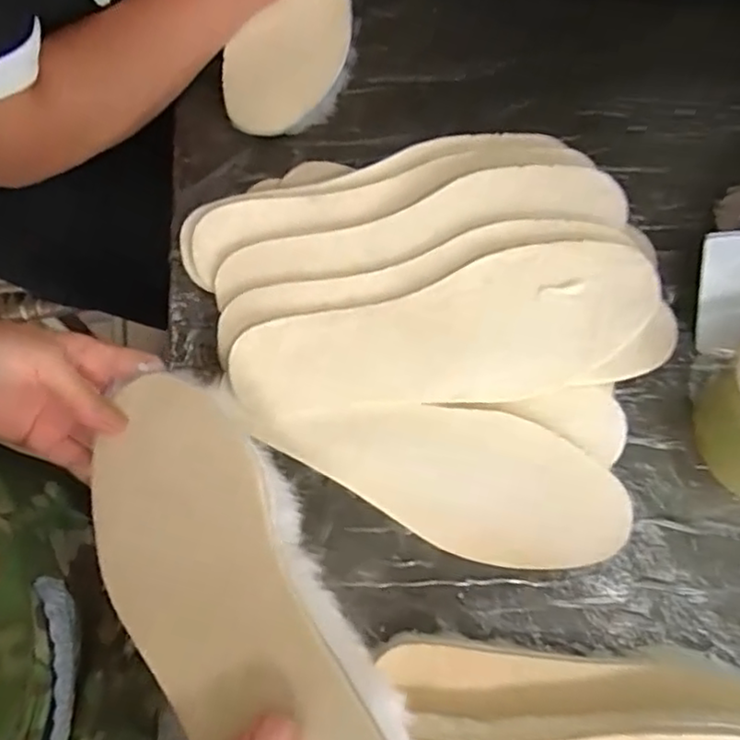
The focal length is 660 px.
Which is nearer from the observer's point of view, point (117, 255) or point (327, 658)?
point (327, 658)

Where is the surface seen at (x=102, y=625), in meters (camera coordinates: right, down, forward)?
(-0.191, 0.183, 0.460)

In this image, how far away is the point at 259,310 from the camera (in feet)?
1.461

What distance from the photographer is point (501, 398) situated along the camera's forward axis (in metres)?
0.439

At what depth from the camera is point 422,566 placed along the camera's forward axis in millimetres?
423

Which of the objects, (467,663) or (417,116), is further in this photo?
(417,116)

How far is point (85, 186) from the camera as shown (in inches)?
24.66

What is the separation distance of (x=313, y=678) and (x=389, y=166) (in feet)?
1.120

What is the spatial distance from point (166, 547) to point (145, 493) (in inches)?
1.28

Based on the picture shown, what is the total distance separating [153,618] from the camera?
298mm

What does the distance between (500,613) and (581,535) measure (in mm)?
72

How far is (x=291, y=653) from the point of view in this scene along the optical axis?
0.837 ft

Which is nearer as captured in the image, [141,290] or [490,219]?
[490,219]

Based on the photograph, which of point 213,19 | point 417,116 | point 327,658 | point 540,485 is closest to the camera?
point 327,658

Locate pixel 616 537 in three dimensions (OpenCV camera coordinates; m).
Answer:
(0.158, 0.108, 0.426)

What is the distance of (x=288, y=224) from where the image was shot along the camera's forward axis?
45.7 cm

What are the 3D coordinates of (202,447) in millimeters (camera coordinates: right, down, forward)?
(-86, 40, 332)

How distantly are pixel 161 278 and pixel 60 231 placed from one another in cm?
10.5

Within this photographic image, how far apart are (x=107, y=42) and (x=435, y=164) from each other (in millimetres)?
249

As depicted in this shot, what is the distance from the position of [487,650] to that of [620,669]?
7.5 centimetres

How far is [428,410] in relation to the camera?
44.2 cm

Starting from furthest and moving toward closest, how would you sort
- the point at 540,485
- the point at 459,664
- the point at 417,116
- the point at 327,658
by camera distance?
the point at 417,116 → the point at 540,485 → the point at 459,664 → the point at 327,658

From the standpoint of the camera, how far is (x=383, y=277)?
44.4 centimetres
